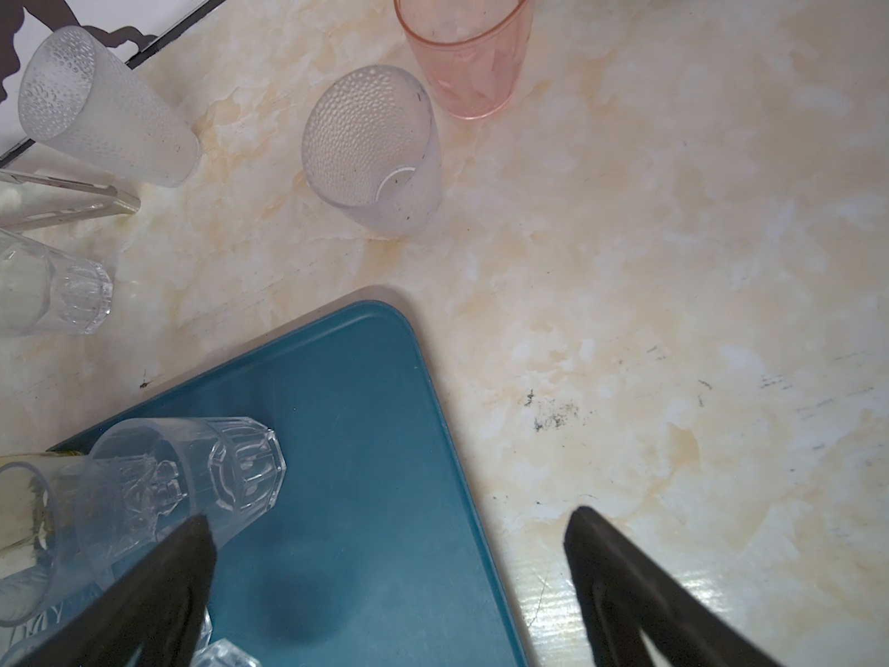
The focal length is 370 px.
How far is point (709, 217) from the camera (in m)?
0.212
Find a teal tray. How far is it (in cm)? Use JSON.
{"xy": [358, 577], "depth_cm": 24.7}
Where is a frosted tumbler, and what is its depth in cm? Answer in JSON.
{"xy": [91, 112], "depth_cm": 24.2}
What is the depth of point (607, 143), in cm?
23.3
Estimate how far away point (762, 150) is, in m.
0.208
